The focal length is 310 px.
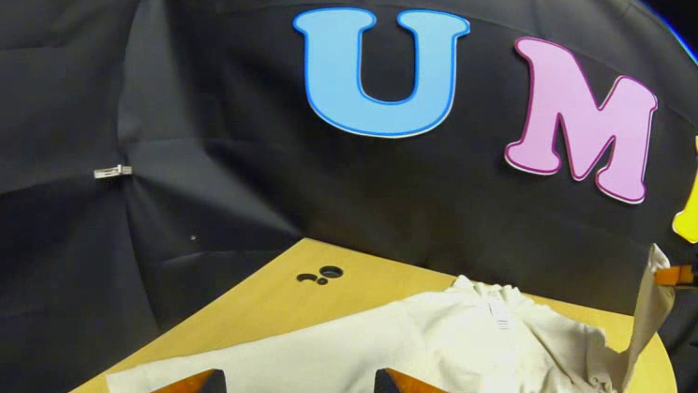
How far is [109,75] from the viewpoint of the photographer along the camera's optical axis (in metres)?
0.54

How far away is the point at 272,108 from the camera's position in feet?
2.14

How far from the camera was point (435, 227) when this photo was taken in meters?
0.64

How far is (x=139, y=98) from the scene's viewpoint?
614mm

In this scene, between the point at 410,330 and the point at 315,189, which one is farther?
the point at 315,189

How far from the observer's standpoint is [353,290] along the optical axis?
0.58 m

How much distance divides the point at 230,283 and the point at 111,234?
0.38m

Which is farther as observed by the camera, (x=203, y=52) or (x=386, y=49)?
(x=203, y=52)

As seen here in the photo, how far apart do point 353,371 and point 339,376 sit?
0.02 meters

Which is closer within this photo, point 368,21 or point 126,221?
point 368,21

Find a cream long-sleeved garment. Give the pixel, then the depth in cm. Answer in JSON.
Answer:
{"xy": [455, 348], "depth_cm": 41.8}

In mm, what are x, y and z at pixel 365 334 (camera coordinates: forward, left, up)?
(441, -34, -252)

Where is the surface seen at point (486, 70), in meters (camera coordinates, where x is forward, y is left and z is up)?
(0.472, -0.260, 0.271)

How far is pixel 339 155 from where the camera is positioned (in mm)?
647

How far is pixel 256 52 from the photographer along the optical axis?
0.60m

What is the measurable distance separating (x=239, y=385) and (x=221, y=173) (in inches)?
23.66

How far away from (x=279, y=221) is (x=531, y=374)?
708mm

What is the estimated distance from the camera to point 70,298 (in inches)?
17.74
